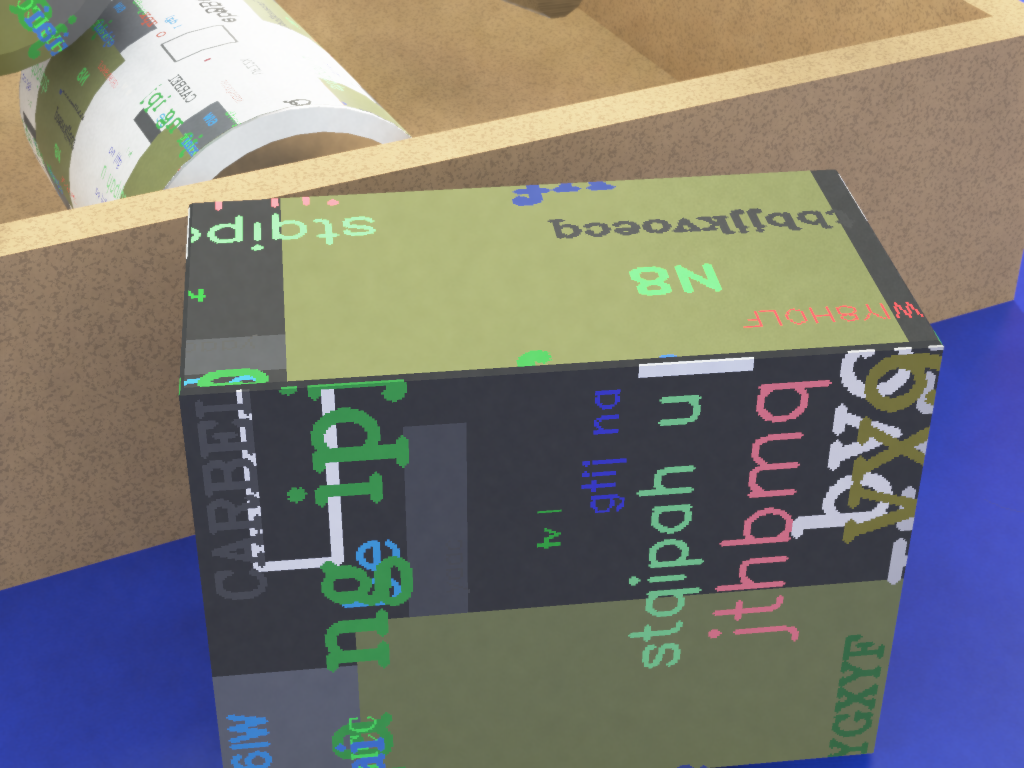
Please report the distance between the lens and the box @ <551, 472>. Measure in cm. Roughly 27.5 centimeters.
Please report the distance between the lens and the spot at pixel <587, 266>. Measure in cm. Roughly 28.9 centimeters.
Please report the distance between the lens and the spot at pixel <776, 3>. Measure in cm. Roughly 49.7 centimeters.
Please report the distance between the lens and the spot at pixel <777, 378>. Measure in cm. Roughly 27.0 centimeters.
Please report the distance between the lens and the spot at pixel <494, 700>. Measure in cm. Roughly 30.1 centimeters.
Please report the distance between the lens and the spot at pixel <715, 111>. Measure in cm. Roughly 37.7 centimeters.
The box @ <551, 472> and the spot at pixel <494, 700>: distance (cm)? Roughly 4.9 centimeters.
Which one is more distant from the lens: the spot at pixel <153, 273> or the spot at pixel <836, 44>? The spot at pixel <836, 44>.
